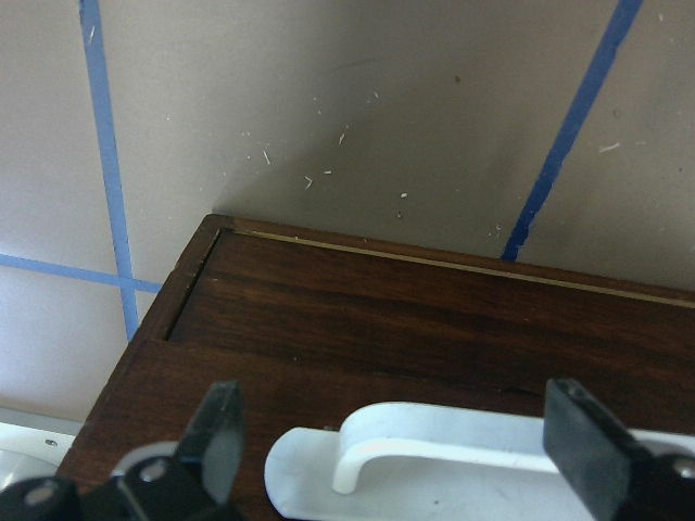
Operator: Do you have the white handle in sight? Reply YES or NO.
Robot: YES
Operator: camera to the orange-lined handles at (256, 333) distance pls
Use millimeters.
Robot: I can't tell, because I don't see any orange-lined handles.
